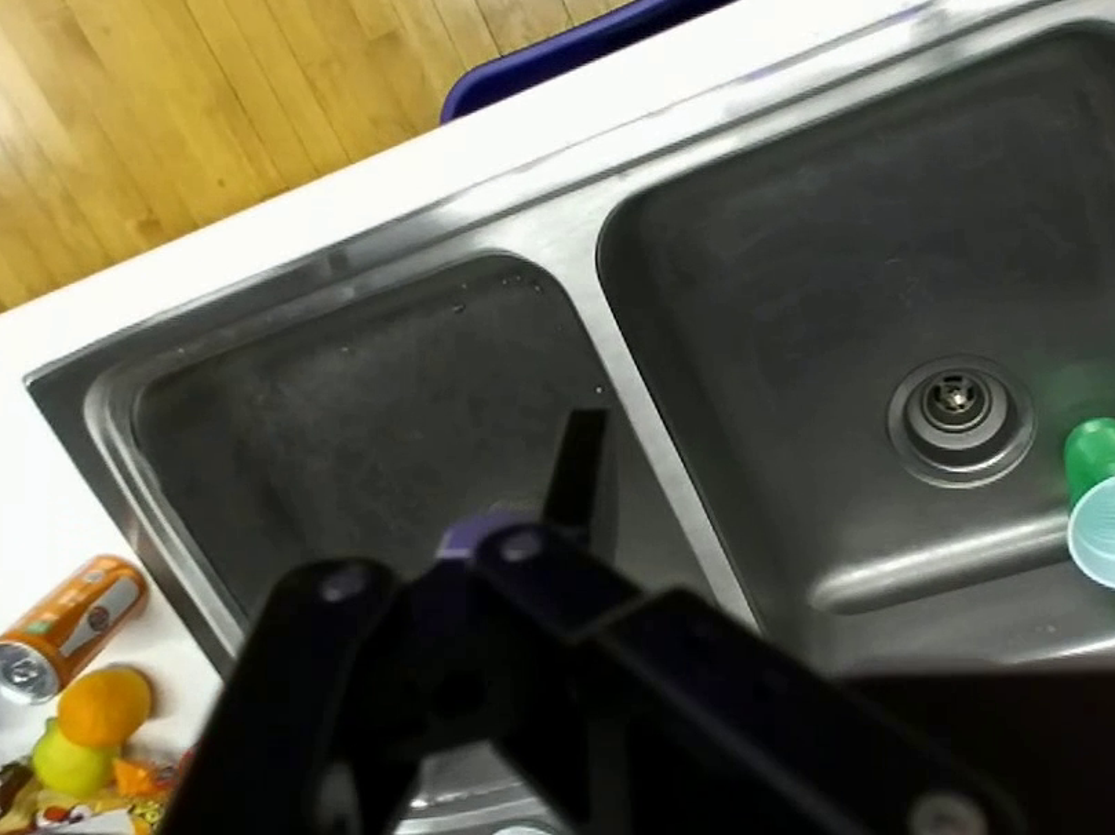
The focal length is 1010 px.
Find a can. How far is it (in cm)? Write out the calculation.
Position in the image: (40, 653)
Edge pixels: (39, 600), (95, 656)
Size in the image = sqrt((95 - 39)**2 + (656 - 600)**2) = 79 px
True size ~ 5.6 cm
Distance from the camera = focal length * true size / size in the image = 1010 * 5.6 / 79 = 71.6 cm
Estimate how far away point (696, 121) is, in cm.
58.7
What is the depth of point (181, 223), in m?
1.741
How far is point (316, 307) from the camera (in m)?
0.671
